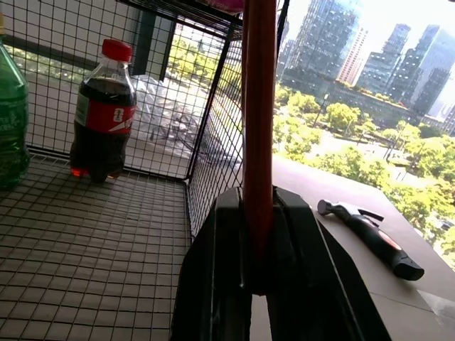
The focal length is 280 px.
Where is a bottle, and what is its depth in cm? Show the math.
Position in the image: (106, 99)
Edges: (93, 182), (116, 40)
Size in the image = √((116 - 93)² + (182 - 40)²) = 144 px
True size ≈ 15.2 cm
Depth = focal length × true size / size in the image = 280 × 15.2 / 144 = 29.6 cm
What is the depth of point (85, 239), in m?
0.248
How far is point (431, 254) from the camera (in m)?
0.480
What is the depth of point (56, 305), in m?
0.187
